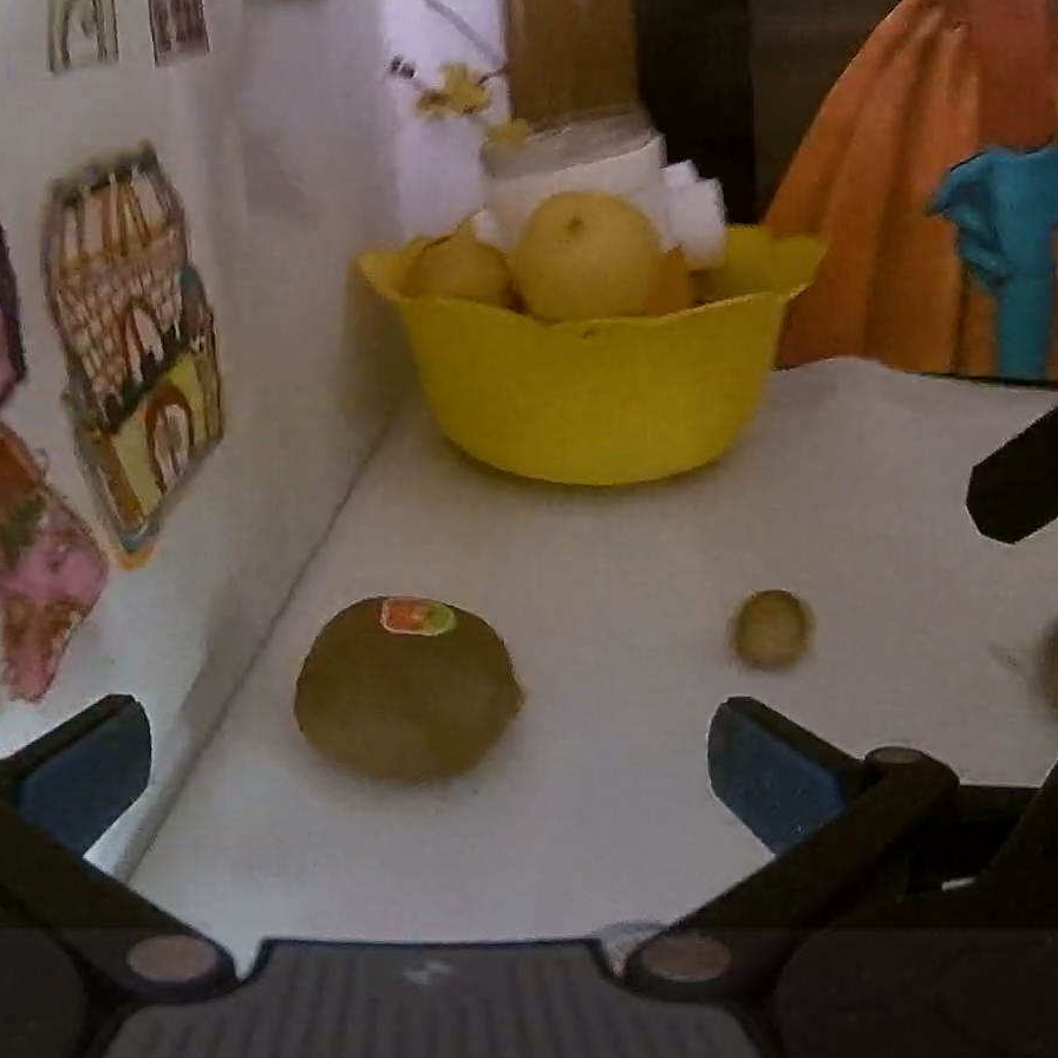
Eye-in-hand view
> If the brown kiwi @ x=405, y=687 were turned to face toward the large yellow-green fruit @ x=588, y=256, which way would it face in the image, left or right?
right
> Sorting by position in the frame with the highest in the image listed first, which of the large yellow-green fruit @ x=588, y=256 or the brown round fruit @ x=772, y=629 comes first?
the large yellow-green fruit
> If x-coordinates increased from the right edge toward the left edge, would the brown kiwi @ x=405, y=687 have a lower x-coordinate than the brown round fruit @ x=772, y=629?
no
> To crop away whatever lies beyond the large yellow-green fruit @ x=588, y=256, on the side opposite the brown round fruit @ x=772, y=629, which edge of the image would you trim, left or right?
left
